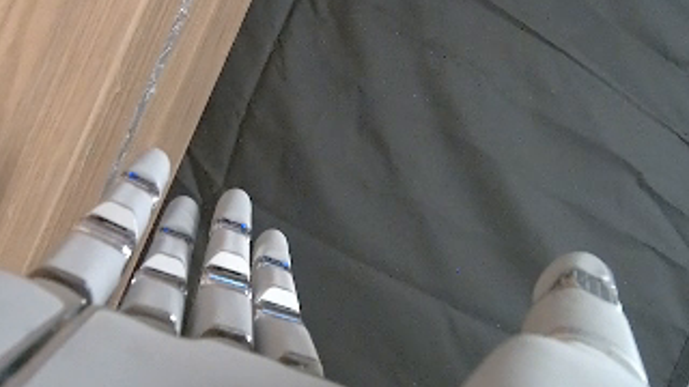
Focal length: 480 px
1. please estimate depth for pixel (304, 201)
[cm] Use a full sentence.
Pixel (304, 201) is at a depth of 64.8 cm.
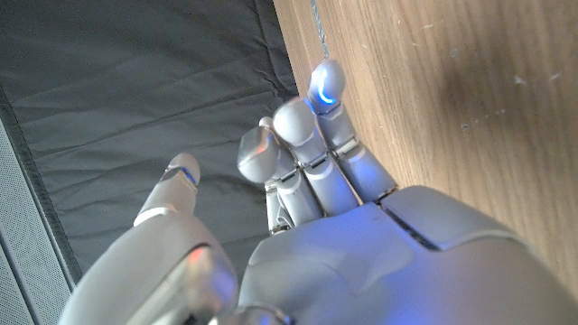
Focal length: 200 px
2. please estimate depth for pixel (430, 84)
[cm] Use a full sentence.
Pixel (430, 84) is at a depth of 15.3 cm.
